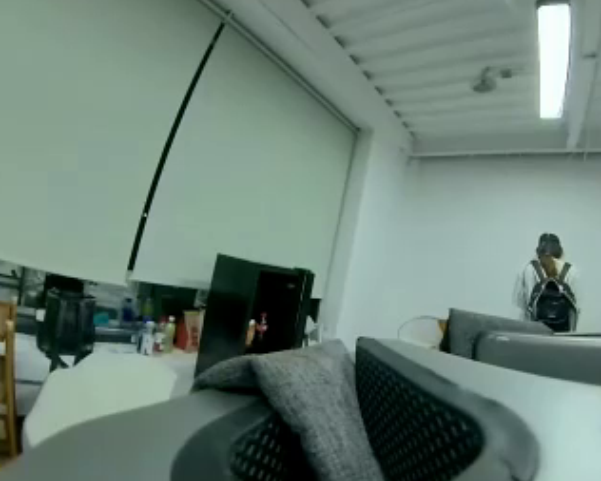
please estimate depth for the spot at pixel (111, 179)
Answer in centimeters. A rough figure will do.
Depth: 137 cm.
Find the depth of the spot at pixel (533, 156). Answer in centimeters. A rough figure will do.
The spot at pixel (533, 156) sits about 252 cm away.
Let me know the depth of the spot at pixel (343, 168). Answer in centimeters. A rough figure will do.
Maybe 279 cm.
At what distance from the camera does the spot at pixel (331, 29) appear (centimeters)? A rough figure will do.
192 cm.
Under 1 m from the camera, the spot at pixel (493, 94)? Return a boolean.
False
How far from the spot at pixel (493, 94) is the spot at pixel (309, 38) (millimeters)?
1763 mm
